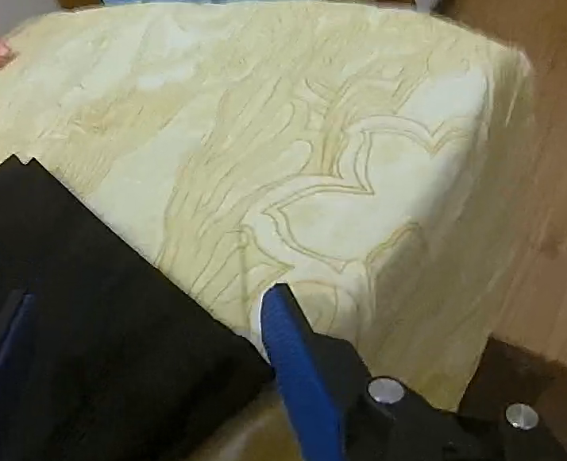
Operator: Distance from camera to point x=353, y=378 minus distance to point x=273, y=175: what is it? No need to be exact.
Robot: Just about -3 inches.
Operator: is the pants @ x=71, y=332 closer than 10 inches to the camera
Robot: yes
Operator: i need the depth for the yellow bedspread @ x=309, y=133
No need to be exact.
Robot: Close to 7 inches.
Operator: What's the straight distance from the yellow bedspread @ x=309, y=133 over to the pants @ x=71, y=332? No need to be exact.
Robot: About 4 inches, straight-line.
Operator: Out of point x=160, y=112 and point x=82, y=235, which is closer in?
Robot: The nearer one is point x=82, y=235.
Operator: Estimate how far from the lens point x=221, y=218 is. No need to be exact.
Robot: 6 inches.
